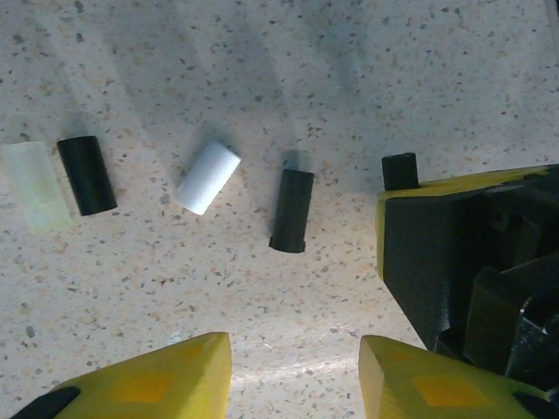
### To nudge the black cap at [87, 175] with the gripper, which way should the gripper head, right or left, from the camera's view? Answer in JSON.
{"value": "left"}

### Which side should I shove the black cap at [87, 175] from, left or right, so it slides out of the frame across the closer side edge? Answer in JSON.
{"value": "right"}

